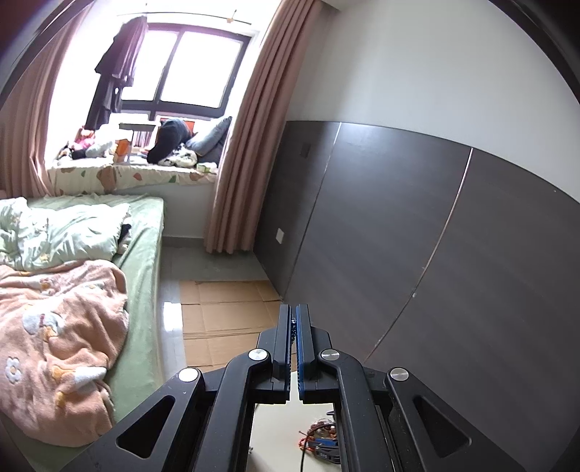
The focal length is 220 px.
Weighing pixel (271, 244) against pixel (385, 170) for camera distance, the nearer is pixel (385, 170).
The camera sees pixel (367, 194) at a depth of 0.9 metres.
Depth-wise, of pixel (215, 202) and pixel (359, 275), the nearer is pixel (359, 275).
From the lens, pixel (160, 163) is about 1.5 metres away.
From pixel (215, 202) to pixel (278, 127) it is 0.7 metres.
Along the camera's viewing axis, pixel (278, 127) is 1.5 metres out.
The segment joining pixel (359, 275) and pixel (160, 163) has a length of 1.7 metres.
